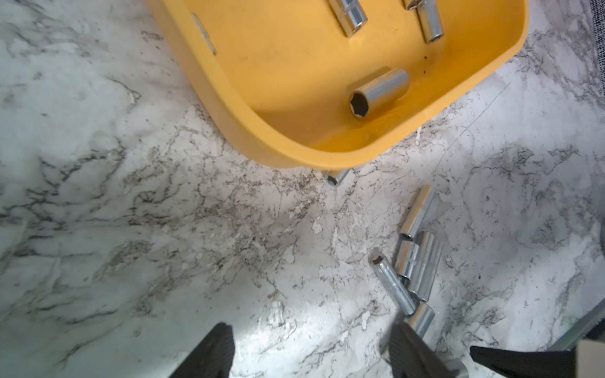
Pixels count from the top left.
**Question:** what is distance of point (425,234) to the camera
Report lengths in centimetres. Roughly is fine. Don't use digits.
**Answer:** Nineteen centimetres.

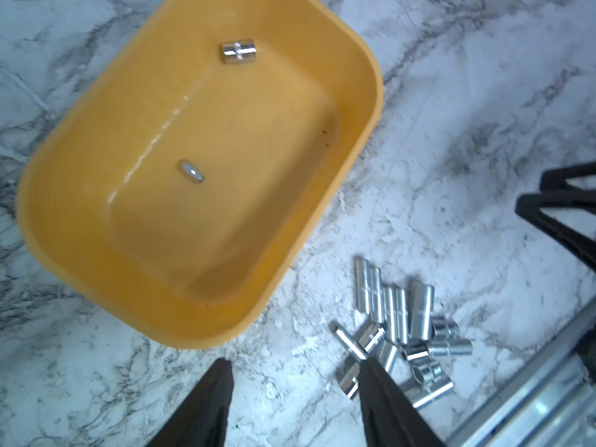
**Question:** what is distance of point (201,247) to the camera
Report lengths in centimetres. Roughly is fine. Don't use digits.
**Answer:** Twenty-one centimetres.

